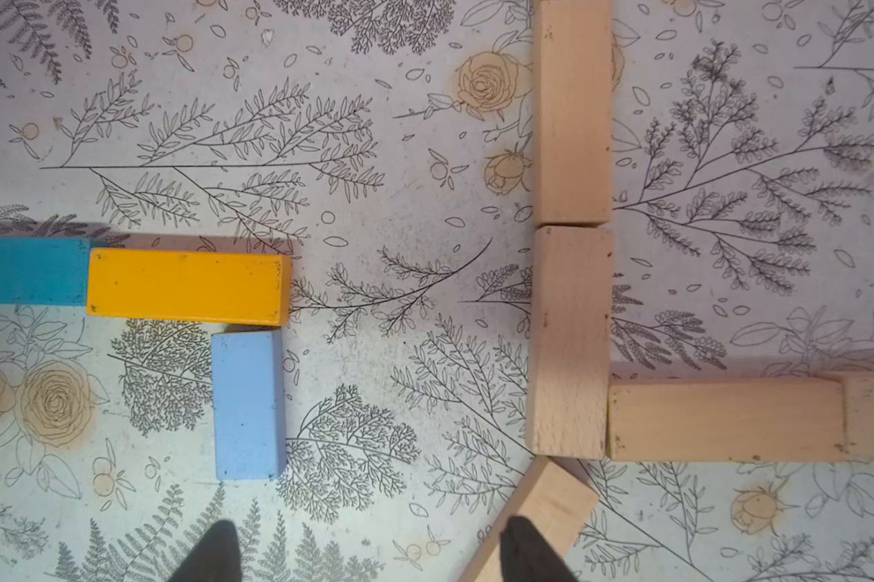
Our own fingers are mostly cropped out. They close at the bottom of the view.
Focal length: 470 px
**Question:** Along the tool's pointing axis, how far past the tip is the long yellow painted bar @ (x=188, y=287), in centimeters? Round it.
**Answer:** 13 cm

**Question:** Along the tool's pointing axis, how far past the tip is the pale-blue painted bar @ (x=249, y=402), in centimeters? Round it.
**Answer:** 10 cm

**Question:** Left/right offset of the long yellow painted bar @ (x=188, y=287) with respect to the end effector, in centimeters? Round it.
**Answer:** Left 8 cm

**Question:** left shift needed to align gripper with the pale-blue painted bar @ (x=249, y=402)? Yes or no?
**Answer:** Yes

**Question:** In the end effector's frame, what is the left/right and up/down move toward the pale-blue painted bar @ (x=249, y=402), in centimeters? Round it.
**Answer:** Left 5 cm, then down 5 cm

